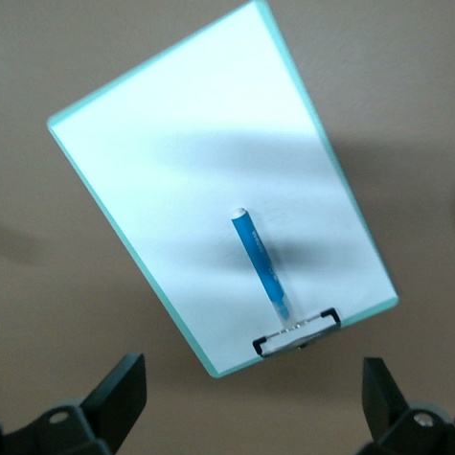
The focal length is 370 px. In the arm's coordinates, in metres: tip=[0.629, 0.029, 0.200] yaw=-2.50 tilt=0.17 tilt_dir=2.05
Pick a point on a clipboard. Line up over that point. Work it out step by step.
Clipboard: at (208, 131)
Spot straight below the gripper: (274, 234)
Gap right in the picture ~ -0.058 m
Gap up in the picture ~ 0.098 m
Picture right, in the arm's axes = (cos(yaw), sin(yaw)) = (cos(-2.50), sin(-2.50)) = (-0.801, -0.598)
Picture up, in the arm's axes = (-sin(yaw), cos(yaw)) = (0.598, -0.801)
Move = gap right * picture right + gap up * picture up = -0.058 * (-0.801, -0.598) + 0.098 * (0.598, -0.801) = (0.105, -0.044) m
Goal = tip + move = (0.629, 0.029) + (0.105, -0.044) = (0.734, -0.015) m
Length of the move = sqrt(0.105**2 + (-0.044)**2) = 0.114 m
Already lined up (within 0.02 m)? 0.114 >= 0.02, so no
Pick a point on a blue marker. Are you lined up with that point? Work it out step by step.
Blue marker: at (248, 235)
Spot straight below the gripper: (274, 234)
Gap right in the picture ~ -0.023 m
Gap up in the picture ~ 0.004 m
Picture right, in the arm's axes = (cos(yaw), sin(yaw)) = (cos(-2.50), sin(-2.50)) = (-0.801, -0.598)
Picture up, in the arm's axes = (-sin(yaw), cos(yaw)) = (0.598, -0.801)
Move = gap right * picture right + gap up * picture up = -0.023 * (-0.801, -0.598) + 0.004 * (0.598, -0.801) = (0.021, 0.011) m
Goal = tip + move = (0.629, 0.029) + (0.021, 0.011) = (0.650, 0.040) m
Length of the move = sqrt(0.021**2 + 0.011**2) = 0.024 m
Lined up (within 0.02 m)? 0.024 >= 0.02, so no
